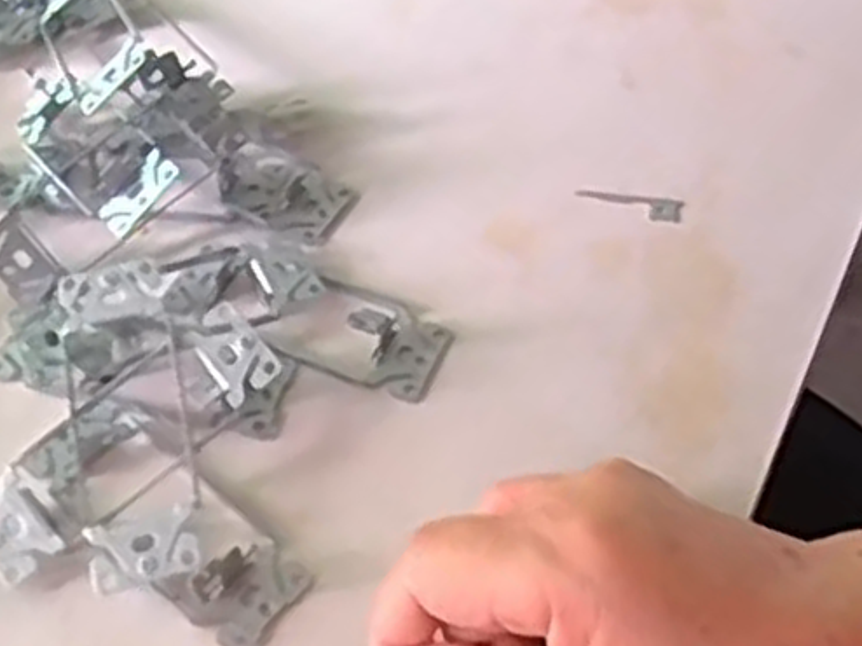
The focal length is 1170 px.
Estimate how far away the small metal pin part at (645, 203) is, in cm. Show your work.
Edge pixels: (576, 195), (684, 209)
Real size ~ 4.5 cm
Apparent size = sqrt((684 - 576)**2 + (209 - 195)**2) = 109 px
Distance from the camera = focal length * real size / apparent size = 1170 * 4.5 / 109 = 48.3 cm
